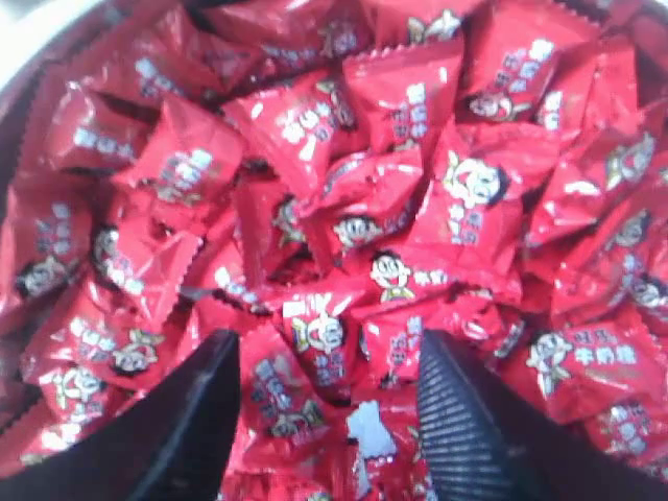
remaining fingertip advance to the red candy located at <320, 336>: 0.6 inches
